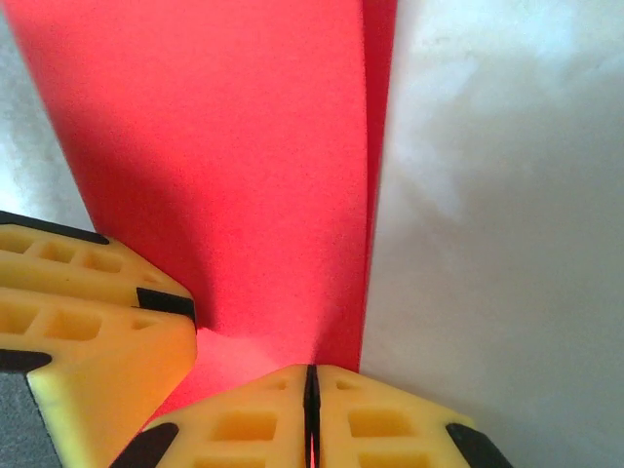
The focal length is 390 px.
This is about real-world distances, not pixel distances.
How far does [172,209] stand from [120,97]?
0.036 metres

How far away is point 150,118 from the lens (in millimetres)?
106

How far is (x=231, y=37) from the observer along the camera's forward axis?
3.29 inches

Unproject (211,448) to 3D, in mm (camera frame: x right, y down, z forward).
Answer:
(-16, 32, 59)

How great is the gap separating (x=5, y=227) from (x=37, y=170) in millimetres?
59

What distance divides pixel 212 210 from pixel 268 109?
3.2 cm

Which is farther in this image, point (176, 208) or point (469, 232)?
point (176, 208)

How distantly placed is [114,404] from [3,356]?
24mm

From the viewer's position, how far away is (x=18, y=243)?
108 mm

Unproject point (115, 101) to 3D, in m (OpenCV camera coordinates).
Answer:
(-0.058, -0.040, 0.112)

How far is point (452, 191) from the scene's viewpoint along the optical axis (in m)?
0.065

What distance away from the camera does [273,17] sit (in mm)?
76

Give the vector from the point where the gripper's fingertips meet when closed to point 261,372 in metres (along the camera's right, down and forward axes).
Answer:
(-0.014, 0.001, 0.011)

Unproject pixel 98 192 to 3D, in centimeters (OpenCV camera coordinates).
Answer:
(-7.2, -1.5, 12.8)

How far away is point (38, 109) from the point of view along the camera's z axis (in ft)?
0.471

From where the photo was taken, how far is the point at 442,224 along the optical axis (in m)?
0.068

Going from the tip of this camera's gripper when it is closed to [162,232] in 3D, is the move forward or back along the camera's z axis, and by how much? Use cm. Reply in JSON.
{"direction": "forward", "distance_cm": 2.2}

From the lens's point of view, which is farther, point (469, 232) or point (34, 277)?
point (34, 277)

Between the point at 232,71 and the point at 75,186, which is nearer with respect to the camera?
the point at 232,71

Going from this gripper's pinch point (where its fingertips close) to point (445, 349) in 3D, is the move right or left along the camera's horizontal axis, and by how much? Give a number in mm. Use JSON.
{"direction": "right", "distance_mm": 25}

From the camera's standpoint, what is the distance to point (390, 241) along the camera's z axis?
74 mm

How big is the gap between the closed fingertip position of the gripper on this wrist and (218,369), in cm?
3.6

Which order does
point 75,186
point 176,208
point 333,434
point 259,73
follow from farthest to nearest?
point 75,186 > point 176,208 > point 259,73 > point 333,434

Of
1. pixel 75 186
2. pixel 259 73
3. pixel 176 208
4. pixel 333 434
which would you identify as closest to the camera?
pixel 333 434

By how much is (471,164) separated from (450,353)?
35 millimetres

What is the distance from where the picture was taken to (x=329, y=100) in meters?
0.074
